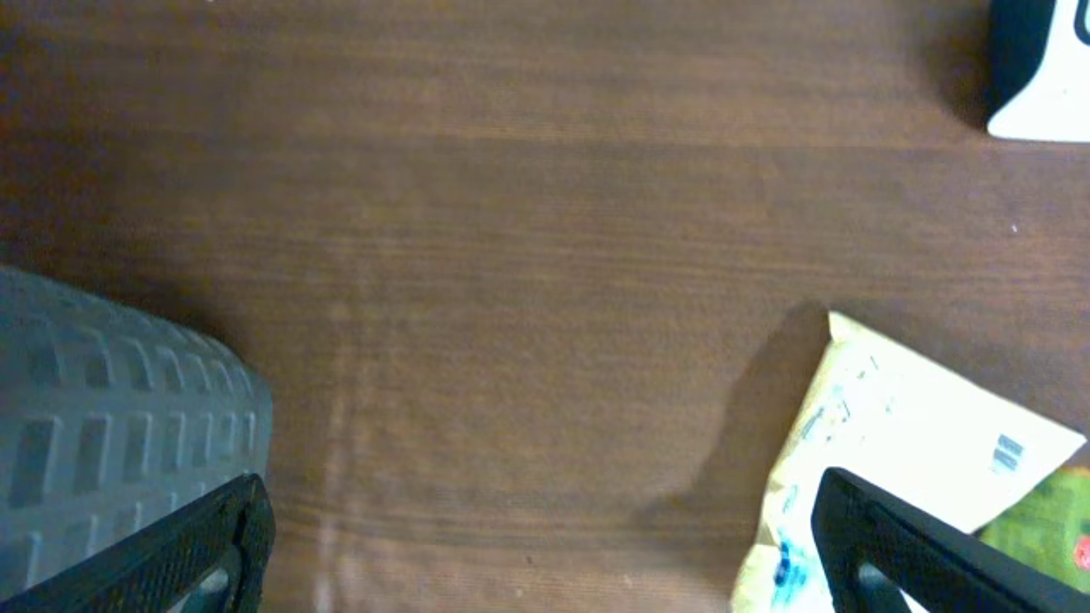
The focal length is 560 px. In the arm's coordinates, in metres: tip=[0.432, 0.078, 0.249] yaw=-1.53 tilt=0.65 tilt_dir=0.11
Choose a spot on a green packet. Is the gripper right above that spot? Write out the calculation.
Green packet: pixel (1039, 533)
Where the gripper would land: (565, 439)
Error right in the image ≈ 0.248 m
Error up in the image ≈ -0.043 m
Image right, in the arm's axes = (cos(yaw), sin(yaw)) = (cos(-1.53), sin(-1.53)) = (0.041, -0.999)
Image up, in the arm's axes = (-sin(yaw), cos(yaw)) = (0.999, 0.041)
Move = error right · image right + error up · image up = 0.248 · (0.041, -0.999) + (-0.043) · (0.999, 0.041) = (-0.033, -0.250) m
New position = tip + move = (0.432, 0.078) + (-0.033, -0.250) = (0.399, -0.172) m
Distance to move = √((-0.033)² + (-0.250)²) = 0.252 m
Lined up (within 0.02 m)? 0.252 ≥ 0.02, so no
